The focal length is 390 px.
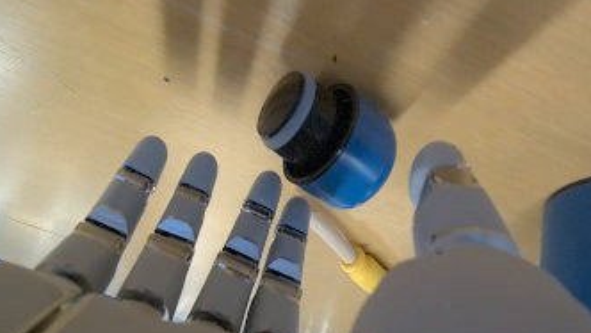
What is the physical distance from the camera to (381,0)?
0.136 metres

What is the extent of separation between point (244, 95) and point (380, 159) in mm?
73

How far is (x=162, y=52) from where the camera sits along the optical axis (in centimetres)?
18.3

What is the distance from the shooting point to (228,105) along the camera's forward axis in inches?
7.94

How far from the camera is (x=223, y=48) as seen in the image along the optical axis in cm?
17.1

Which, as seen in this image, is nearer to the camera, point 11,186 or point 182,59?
point 182,59

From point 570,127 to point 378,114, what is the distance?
7.1 centimetres

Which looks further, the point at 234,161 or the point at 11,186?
the point at 11,186

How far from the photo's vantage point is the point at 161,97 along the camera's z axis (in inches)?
8.31

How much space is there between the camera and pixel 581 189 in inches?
6.89

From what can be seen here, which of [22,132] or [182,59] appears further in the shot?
[22,132]

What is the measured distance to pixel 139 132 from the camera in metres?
0.249

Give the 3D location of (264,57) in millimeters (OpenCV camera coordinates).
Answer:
(-13, -40, 169)

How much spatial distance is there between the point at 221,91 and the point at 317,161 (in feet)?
0.226

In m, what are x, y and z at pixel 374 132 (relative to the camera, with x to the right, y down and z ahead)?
(0.029, -0.011, 0.153)

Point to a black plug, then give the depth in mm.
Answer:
(324,136), 148 mm

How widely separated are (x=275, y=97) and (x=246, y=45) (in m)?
0.026

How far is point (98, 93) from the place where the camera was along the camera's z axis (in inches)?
8.84
